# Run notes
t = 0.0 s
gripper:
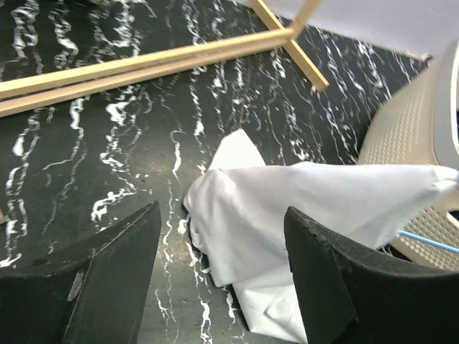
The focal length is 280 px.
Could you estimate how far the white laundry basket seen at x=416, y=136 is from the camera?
399 millimeters.

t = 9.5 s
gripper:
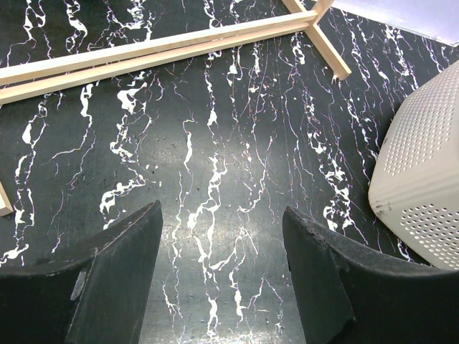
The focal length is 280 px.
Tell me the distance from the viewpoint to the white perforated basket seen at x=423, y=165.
378 millimeters.

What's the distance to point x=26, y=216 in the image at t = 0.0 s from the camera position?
315 millimeters.

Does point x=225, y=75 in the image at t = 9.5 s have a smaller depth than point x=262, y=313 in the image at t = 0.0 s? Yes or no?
No.

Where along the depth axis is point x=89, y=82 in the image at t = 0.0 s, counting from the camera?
394 millimeters.

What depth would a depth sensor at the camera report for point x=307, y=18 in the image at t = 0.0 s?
557 millimeters.

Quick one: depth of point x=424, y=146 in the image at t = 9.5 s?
398 millimeters.

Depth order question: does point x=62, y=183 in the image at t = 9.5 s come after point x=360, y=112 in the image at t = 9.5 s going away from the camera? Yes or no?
No.

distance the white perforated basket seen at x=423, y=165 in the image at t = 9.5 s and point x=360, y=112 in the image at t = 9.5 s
200 millimeters.

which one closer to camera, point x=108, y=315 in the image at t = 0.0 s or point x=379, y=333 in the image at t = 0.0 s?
Point x=379, y=333 in the image at t = 0.0 s.

